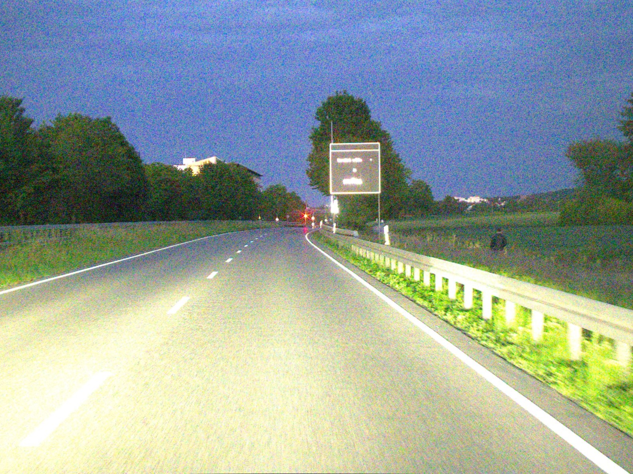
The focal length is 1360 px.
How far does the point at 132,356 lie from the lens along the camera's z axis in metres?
14.3

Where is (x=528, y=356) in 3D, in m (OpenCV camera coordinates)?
(2.34, 1.31, 15.03)

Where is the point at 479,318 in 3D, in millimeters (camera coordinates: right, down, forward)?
(2399, 1186, 19966)

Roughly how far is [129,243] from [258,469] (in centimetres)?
4487

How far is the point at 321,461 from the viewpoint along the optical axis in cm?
843

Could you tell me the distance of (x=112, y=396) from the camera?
36.6ft

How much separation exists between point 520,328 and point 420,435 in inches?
357

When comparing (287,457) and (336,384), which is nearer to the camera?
(287,457)

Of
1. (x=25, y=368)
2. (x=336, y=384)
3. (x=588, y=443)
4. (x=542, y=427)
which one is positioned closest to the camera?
(x=588, y=443)

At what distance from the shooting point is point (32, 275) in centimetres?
2975

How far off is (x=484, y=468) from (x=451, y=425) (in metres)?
1.59

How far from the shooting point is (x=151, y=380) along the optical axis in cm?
1237

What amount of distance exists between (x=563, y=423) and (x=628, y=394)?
180 centimetres

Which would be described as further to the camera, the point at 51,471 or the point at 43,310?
the point at 43,310

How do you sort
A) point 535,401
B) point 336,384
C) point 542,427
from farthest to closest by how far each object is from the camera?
point 336,384 > point 535,401 > point 542,427

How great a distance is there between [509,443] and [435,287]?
60.5ft

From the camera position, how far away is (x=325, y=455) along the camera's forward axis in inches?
341

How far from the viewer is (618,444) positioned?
913 centimetres

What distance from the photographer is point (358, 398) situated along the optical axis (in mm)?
11202

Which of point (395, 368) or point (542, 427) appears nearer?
point (542, 427)

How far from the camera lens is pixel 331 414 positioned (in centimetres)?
1027

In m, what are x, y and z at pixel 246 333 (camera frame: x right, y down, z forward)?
(-0.89, 1.22, 17.20)

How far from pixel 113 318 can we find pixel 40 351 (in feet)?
14.5
